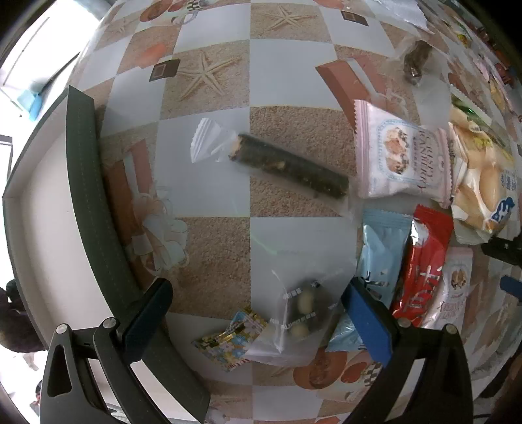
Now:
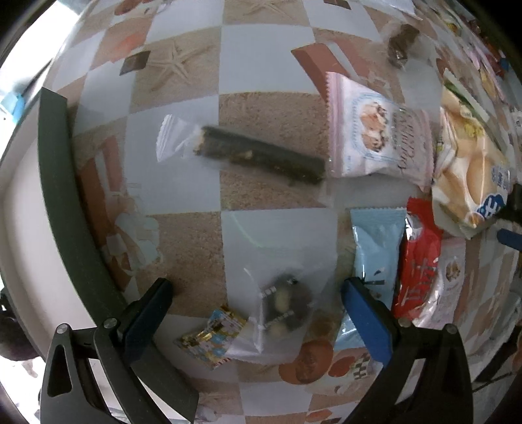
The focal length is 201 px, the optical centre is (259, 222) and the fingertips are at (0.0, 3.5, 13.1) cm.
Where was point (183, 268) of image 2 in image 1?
[209, 270]
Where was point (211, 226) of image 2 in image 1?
[239, 231]
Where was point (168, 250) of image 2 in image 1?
[195, 252]
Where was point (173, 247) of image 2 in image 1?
[200, 249]
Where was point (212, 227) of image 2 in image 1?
[241, 232]
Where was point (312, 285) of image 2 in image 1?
[334, 288]
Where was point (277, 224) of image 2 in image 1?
[303, 231]
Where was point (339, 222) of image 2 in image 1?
[358, 232]
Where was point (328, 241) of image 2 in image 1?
[349, 249]
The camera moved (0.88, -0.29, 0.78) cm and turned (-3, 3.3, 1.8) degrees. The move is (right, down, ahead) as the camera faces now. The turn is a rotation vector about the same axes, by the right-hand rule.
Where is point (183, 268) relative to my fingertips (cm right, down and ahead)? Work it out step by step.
In image 1: (209, 270)
Lens distortion: too large to triangulate
Depth by eye ≈ 11.5 cm
Right of the camera ≈ -4.6 cm
Down from the camera ≈ 2.8 cm
From the fingertips = (right, down, depth) - fingertips = (-4.6, 2.8, 11.5) - (0.0, 3.5, 13.1) = (-4.6, -0.7, -1.6) cm
If I closed now, would that point be between the fingertips? maybe
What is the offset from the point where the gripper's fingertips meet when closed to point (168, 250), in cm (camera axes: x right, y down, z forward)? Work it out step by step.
In image 1: (195, 252)
Lens distortion: too large to triangulate
Depth by eye ≈ 11.3 cm
Right of the camera ≈ -5.5 cm
Down from the camera ≈ 1.7 cm
From the fingertips = (right, down, depth) - fingertips = (-5.5, 1.7, 11.3) - (0.0, 3.5, 13.1) = (-5.5, -1.8, -1.8) cm
If I closed now, would that point be between the fingertips? no
